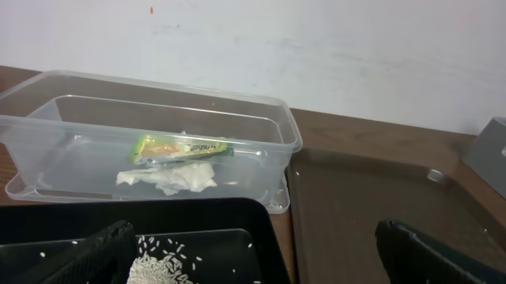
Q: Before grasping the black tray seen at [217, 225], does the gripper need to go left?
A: Yes
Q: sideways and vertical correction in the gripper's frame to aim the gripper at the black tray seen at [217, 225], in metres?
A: 0.042 m left, 0.135 m down
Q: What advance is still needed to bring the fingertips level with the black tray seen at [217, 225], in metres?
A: Roughly 0.144 m
